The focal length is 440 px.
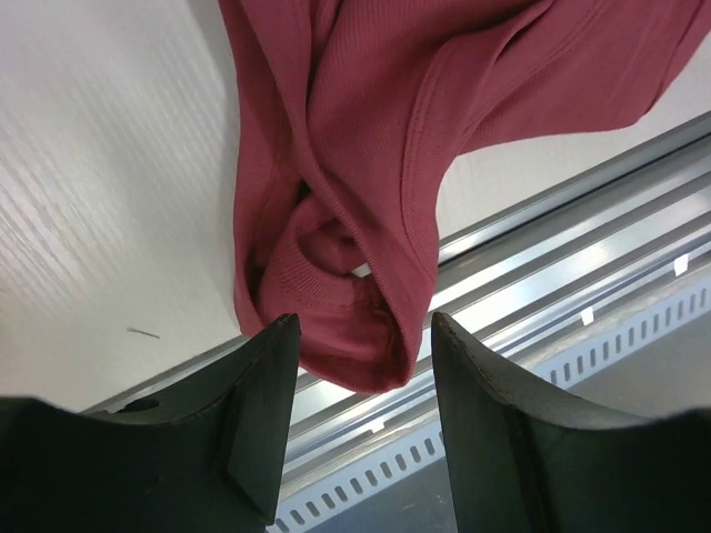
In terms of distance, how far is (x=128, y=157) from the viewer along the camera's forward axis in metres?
0.168

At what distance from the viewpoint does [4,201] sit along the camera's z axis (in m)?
0.161

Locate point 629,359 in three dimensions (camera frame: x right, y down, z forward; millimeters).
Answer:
(203, 70, 326)

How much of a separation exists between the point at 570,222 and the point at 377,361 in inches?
5.48

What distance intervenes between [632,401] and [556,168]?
236 mm

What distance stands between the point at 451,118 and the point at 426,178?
2.5 centimetres

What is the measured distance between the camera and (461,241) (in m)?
0.234

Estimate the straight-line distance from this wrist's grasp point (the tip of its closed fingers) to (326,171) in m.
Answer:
0.060

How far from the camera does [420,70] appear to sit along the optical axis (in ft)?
0.499

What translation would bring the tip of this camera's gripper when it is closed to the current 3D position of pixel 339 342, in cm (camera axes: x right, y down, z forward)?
(-1.2, 1.8, 6.6)

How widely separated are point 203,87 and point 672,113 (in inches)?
9.84

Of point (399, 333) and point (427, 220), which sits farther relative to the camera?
point (399, 333)

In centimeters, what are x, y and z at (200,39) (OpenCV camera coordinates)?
(-6.0, -8.4, 15.9)

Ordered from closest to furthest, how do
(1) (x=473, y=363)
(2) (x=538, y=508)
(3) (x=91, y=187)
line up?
1. (2) (x=538, y=508)
2. (1) (x=473, y=363)
3. (3) (x=91, y=187)

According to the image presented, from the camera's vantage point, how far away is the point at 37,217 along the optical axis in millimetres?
167

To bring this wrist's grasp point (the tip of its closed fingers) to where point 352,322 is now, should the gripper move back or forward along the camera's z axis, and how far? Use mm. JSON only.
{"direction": "forward", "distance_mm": 70}

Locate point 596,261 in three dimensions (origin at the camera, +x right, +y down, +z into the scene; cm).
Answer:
(14.8, -0.4, 27.2)

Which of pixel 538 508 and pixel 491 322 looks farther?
pixel 491 322

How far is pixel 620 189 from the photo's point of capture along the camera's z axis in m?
0.254

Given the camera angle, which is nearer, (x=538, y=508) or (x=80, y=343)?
(x=538, y=508)

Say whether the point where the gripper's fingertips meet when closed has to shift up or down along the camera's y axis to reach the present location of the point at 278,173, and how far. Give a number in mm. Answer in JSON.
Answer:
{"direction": "up", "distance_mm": 57}

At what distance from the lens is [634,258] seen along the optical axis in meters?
0.282

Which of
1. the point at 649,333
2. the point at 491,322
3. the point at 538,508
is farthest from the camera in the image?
the point at 649,333

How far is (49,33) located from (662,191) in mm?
317

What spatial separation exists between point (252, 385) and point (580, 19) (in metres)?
0.161

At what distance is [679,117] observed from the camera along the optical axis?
0.246 metres

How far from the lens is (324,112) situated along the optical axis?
15.6 centimetres
